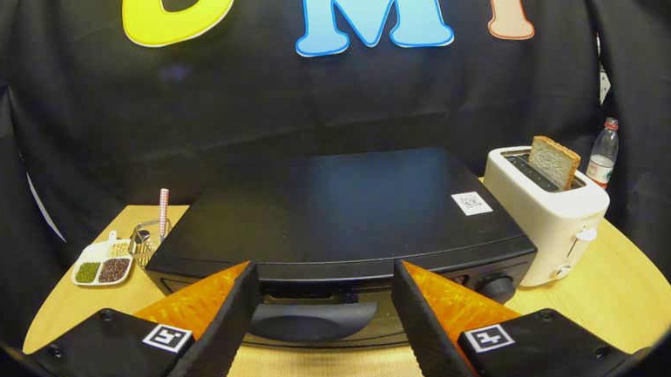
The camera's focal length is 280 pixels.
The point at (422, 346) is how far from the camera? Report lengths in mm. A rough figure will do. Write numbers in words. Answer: ninety-two millimetres
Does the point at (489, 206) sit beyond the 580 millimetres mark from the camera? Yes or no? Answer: no
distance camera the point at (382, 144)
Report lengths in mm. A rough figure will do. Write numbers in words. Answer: six hundred seventeen millimetres
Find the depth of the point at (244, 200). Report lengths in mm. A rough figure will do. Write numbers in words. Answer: two hundred ninety-four millimetres
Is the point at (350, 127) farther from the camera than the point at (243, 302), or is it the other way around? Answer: the point at (350, 127)
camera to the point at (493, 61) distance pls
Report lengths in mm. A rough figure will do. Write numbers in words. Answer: five hundred forty-three millimetres
